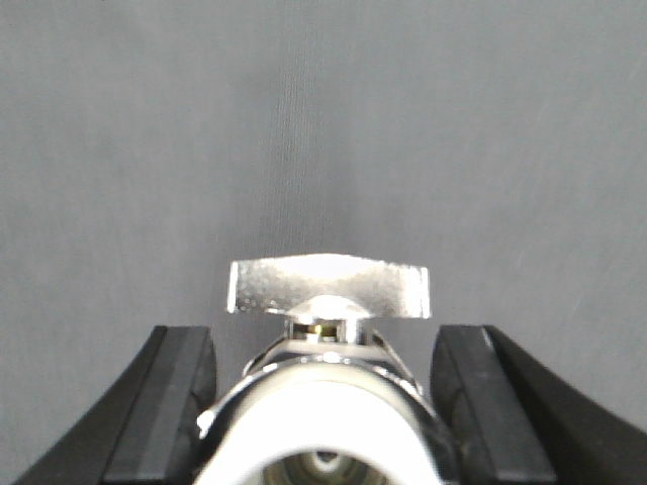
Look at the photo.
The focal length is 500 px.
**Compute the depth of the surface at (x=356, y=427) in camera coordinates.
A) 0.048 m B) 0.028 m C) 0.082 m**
C) 0.082 m

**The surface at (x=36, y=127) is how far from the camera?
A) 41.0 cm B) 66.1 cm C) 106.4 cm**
A) 41.0 cm

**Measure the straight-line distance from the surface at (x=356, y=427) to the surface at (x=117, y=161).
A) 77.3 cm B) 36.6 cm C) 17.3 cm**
B) 36.6 cm

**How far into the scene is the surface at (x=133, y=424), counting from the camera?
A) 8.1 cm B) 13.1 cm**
A) 8.1 cm

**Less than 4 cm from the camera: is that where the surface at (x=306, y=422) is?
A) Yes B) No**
B) No

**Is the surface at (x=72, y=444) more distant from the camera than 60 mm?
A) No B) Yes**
B) Yes

